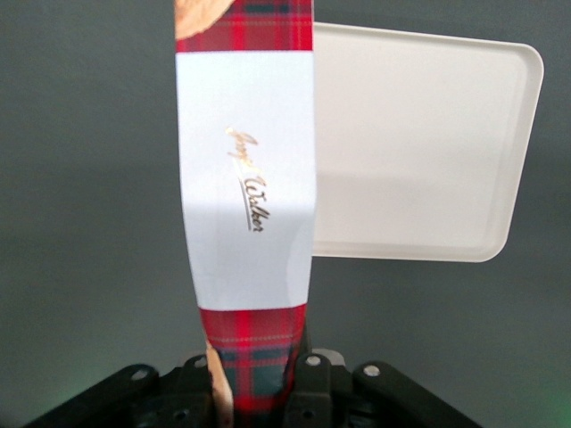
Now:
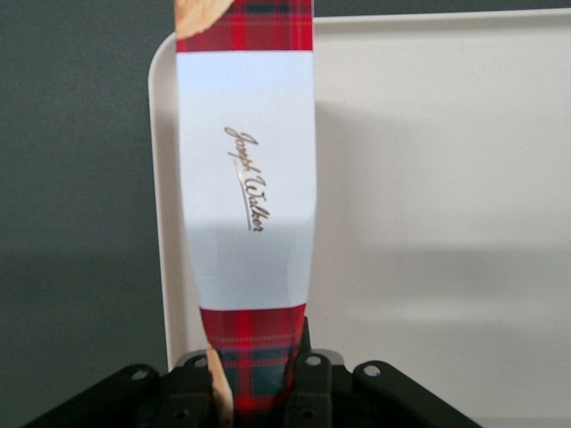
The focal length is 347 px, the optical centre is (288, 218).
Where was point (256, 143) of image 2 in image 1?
moved
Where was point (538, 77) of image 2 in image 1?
[422, 62]
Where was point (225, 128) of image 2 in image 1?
moved
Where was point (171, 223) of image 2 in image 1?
hidden
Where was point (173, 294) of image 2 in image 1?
hidden
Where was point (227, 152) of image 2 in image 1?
moved
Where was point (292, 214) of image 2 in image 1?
moved
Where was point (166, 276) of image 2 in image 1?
hidden
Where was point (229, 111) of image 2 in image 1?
moved
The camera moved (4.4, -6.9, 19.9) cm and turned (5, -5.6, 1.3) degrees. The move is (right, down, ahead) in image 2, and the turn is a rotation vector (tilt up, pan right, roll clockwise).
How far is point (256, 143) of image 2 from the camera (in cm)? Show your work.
In image 1: it moved, so can't triangulate
Depth by eye ≈ 9.8 cm
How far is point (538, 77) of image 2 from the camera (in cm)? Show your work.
In image 1: (422, 62)
Lens distortion: small
Corrected for the turn = (422, 62) rotated by (-5, 5.6, -1.3) degrees = (454, 88)
Shift in x = 454 − 538 = -84 px
Pixels from centre = 454 − 288 = 166 px
Depth = (focal length × move right − pixels from centre × move ahead) / shift = (347 × 4.4 − 166 × 19.9) / (-84) = (1526.8 − 3303.4) / (-84) = -1776.6 / (-84) = 21.1 cm
